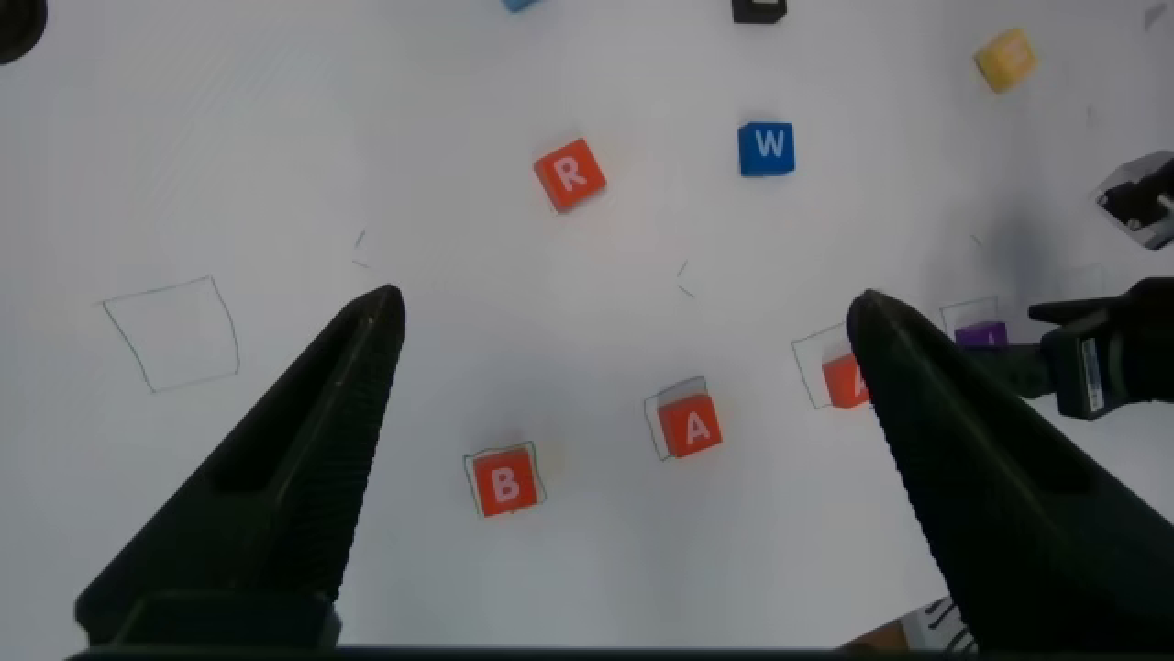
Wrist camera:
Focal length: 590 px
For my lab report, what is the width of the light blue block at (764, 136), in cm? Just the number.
3.3

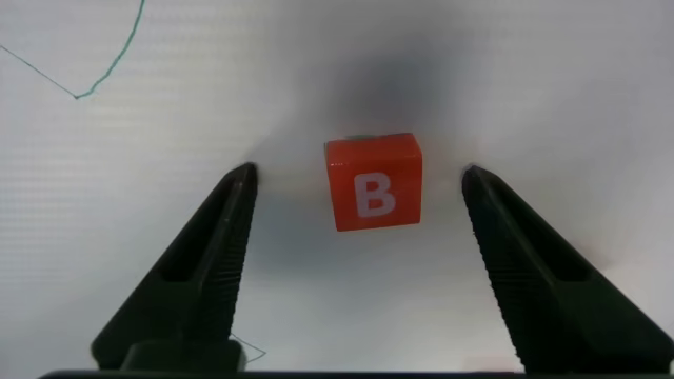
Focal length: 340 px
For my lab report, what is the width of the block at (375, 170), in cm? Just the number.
2.9

